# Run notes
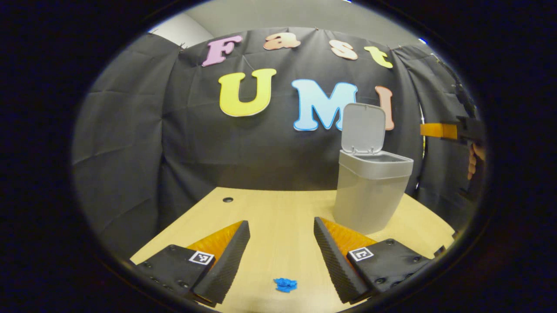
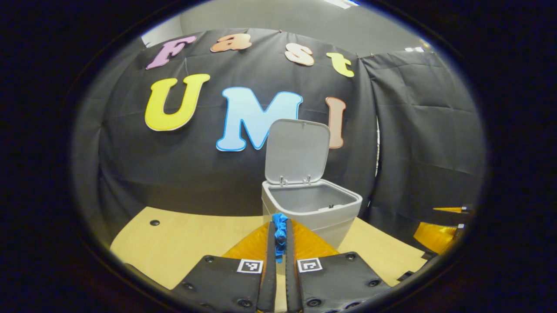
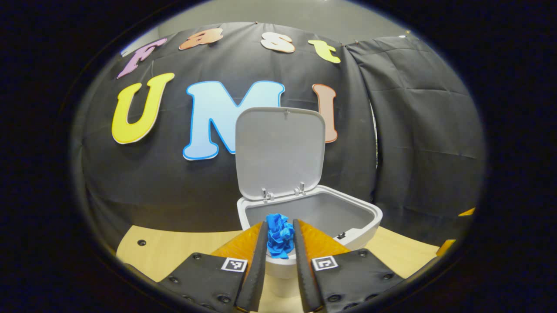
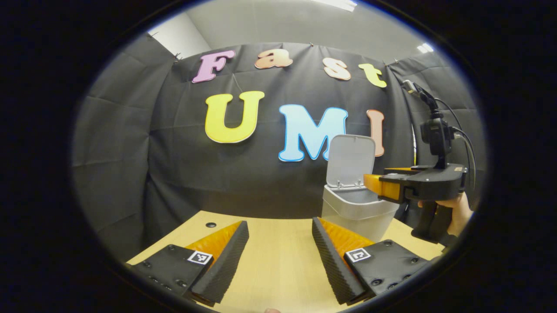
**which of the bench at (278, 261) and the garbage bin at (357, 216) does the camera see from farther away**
the bench

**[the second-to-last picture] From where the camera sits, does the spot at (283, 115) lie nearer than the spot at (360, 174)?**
yes

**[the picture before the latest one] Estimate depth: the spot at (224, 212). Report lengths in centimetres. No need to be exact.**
~51 centimetres

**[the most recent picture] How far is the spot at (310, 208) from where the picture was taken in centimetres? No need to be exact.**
~75 centimetres

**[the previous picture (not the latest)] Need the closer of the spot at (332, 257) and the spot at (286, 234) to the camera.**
the spot at (332, 257)

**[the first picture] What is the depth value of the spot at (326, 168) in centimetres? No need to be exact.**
~77 centimetres

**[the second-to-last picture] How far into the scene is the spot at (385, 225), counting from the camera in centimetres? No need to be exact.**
~59 centimetres

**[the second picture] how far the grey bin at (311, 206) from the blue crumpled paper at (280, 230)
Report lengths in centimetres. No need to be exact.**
~41 centimetres

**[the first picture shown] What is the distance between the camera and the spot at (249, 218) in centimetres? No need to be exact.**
~52 centimetres

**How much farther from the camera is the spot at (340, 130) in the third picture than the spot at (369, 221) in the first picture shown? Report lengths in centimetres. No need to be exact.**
38 centimetres

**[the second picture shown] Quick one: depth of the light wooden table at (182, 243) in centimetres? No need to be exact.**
~35 centimetres

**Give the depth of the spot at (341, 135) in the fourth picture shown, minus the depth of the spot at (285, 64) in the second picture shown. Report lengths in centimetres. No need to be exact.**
-14 centimetres

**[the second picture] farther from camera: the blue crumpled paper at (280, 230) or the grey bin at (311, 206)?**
the grey bin

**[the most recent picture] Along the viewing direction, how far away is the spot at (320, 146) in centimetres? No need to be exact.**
~73 centimetres

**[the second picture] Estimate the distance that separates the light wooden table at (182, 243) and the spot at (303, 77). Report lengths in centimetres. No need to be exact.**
~110 centimetres

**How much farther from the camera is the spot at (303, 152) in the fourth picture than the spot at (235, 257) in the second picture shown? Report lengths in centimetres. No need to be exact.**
66 centimetres

